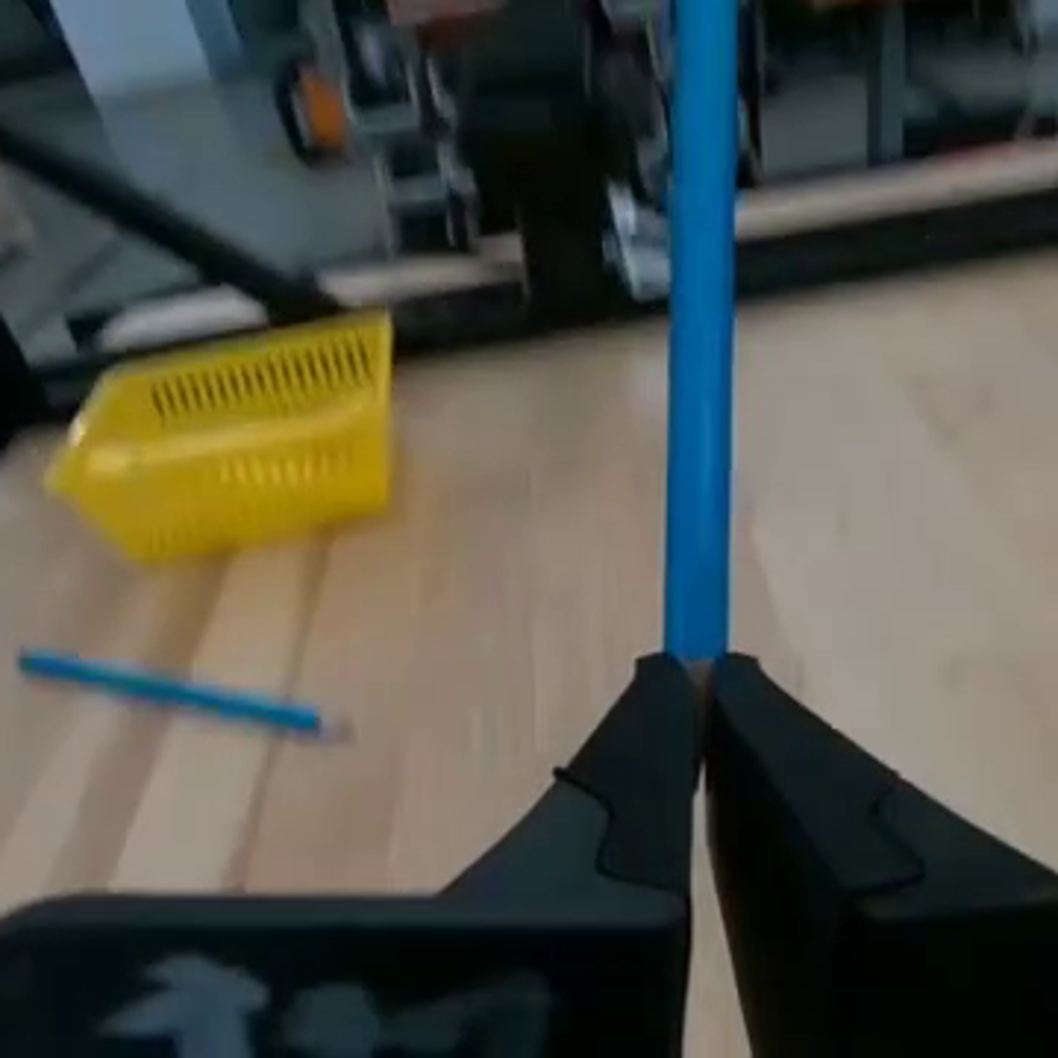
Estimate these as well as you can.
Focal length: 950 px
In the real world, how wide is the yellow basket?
15.3 cm or so.

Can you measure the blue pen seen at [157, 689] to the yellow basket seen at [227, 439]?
Estimated: 11.5 cm.

